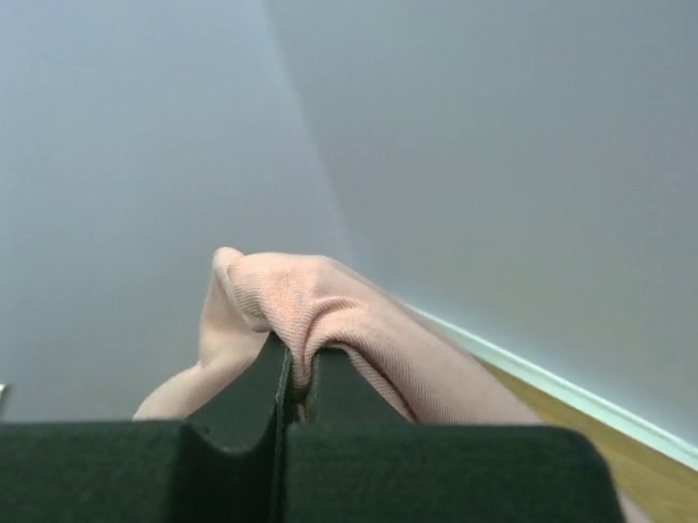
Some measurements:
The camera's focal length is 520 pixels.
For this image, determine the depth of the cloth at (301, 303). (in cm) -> about 12.0 cm
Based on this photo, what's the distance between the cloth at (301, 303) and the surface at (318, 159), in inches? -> about 33.7 in
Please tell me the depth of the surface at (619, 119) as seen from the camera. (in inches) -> about 19.6 in
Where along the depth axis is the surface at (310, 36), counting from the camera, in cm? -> about 76.5 cm
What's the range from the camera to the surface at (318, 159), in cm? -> about 95.1 cm
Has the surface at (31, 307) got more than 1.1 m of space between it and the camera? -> no
